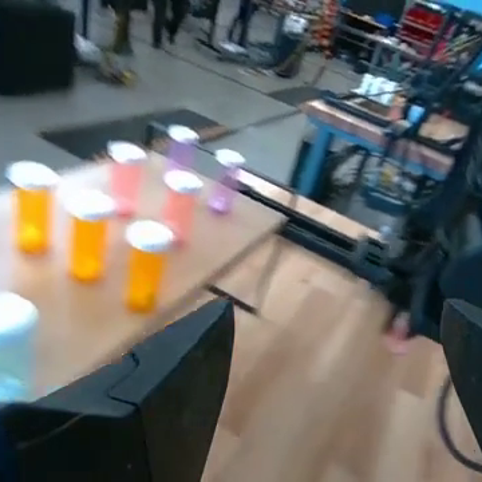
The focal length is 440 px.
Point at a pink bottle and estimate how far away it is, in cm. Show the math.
Pixel: (230, 159)
Endpoints: (222, 214), (230, 150)
Apparent size = sqrt((230 - 222)^2 + (214 - 150)^2) = 64 px
Physical size: about 6.7 cm
Depth = focal length * physical size / apparent size = 440 * 6.7 / 64 = 46.1 cm
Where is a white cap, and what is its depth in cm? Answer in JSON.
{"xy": [31, 176], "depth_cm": 29.8}
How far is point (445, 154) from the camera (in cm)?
171.0
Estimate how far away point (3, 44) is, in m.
2.74
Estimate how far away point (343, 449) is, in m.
0.43
